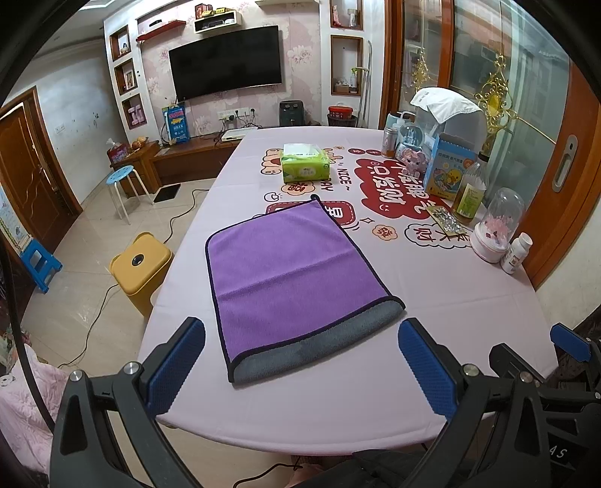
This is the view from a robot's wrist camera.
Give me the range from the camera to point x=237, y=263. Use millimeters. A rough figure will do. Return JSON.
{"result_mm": 444}
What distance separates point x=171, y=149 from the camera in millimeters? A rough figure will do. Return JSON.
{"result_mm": 2010}
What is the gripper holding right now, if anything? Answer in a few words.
Nothing, it is empty
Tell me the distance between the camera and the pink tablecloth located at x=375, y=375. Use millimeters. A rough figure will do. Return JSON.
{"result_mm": 297}
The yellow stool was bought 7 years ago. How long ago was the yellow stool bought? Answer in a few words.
7 years ago
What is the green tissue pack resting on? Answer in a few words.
The table with the tablecloth
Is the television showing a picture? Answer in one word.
No
